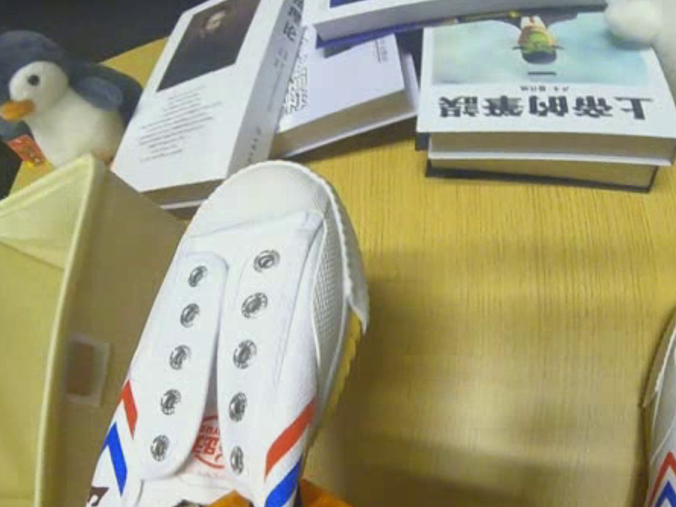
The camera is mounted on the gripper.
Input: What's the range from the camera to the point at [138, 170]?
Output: 400 millimeters
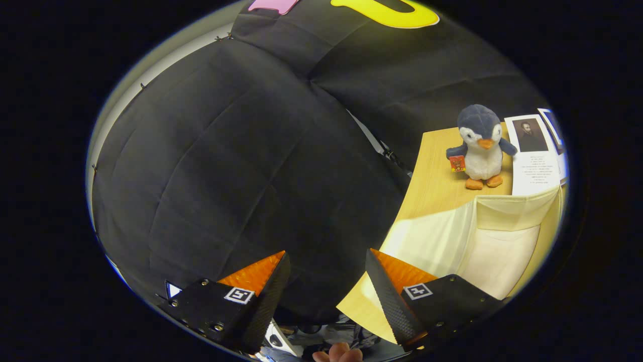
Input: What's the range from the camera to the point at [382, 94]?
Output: 587 millimeters
